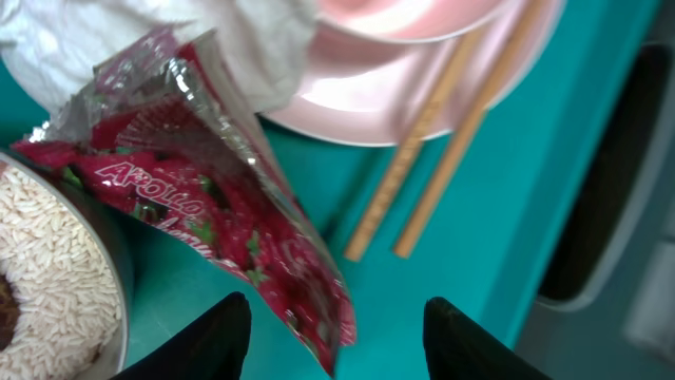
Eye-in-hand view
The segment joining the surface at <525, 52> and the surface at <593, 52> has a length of 7.0 centimeters.
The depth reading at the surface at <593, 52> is 18.8 centimeters.
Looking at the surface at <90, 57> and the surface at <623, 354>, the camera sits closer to the surface at <90, 57>.
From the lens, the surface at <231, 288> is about 15.7 centimeters away.
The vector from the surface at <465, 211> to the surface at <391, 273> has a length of 5.2 centimeters.
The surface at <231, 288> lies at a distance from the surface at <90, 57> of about 10.5 centimeters.
